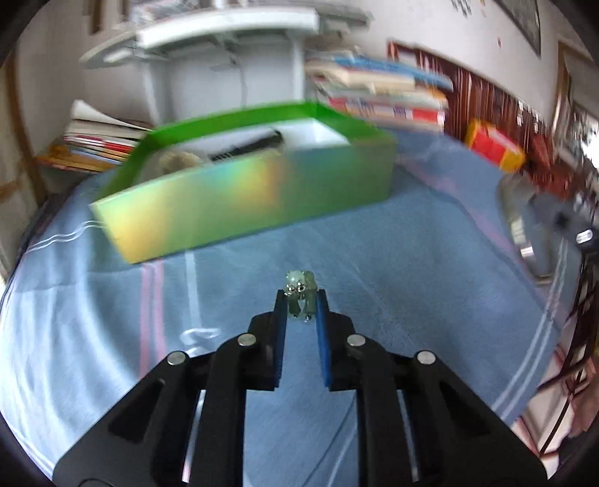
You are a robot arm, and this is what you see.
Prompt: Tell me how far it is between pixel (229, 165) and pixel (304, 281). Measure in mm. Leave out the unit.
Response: 96

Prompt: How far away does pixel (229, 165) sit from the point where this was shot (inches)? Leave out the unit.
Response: 6.0

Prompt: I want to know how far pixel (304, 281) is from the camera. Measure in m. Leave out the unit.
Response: 0.128

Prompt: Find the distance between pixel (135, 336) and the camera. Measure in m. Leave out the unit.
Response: 0.127

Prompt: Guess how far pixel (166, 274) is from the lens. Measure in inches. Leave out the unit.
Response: 6.8

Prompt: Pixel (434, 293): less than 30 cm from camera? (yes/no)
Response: yes

